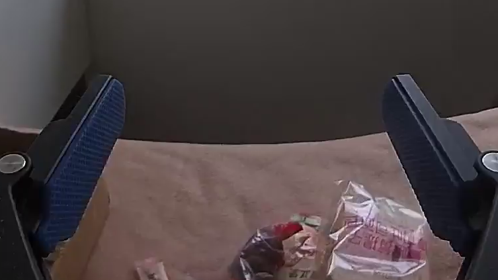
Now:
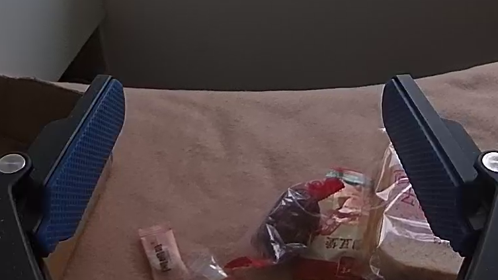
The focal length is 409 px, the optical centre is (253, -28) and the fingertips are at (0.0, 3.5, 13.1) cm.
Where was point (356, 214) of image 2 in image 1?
[314, 251]
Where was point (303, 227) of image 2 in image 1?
[269, 260]
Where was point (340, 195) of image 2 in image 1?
[301, 235]
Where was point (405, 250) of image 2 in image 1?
out of view
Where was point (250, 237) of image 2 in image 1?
[227, 268]
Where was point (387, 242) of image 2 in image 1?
[336, 273]
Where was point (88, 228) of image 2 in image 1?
[93, 257]
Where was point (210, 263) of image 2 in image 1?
out of view
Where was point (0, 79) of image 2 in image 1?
[11, 134]
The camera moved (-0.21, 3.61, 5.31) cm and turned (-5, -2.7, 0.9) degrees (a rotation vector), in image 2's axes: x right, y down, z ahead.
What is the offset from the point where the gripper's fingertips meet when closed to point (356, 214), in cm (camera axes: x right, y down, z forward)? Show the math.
In image 1: (314, 251)
Lens distortion: too large to triangulate
Depth ≈ 22.6 cm
Right of the camera ≈ 6.7 cm
Down from the camera ≈ 15.7 cm
Offset = (right, down, depth) - fingertips = (6.7, 15.7, 22.6) - (0.0, 3.5, 13.1) = (6.7, 12.2, 9.5) cm
Would closing now pinch that exact spot? no
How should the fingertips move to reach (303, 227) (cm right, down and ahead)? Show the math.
In image 1: (269, 260)
Lens distortion: too large to triangulate
Depth ≈ 20.3 cm
Right of the camera ≈ 2.9 cm
Down from the camera ≈ 14.8 cm
Offset = (right, down, depth) - fingertips = (2.9, 14.8, 20.3) - (0.0, 3.5, 13.1) = (2.9, 11.3, 7.2) cm
Would closing now pinch that exact spot? no
